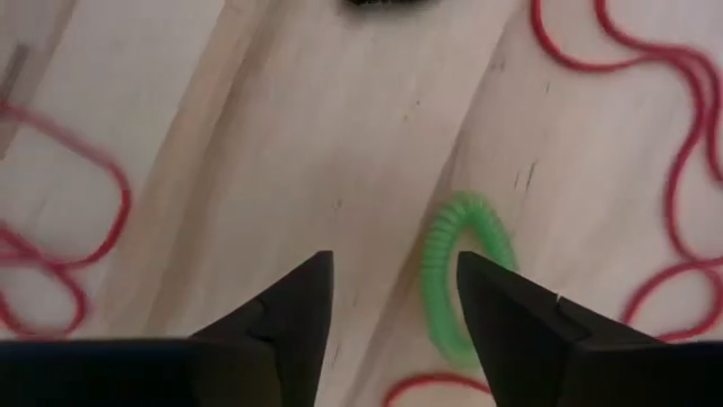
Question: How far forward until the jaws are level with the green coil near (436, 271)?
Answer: 1.9 centimetres

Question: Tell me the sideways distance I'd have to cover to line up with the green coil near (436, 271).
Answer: right by 1.6 centimetres

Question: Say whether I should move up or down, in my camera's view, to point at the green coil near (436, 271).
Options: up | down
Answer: down

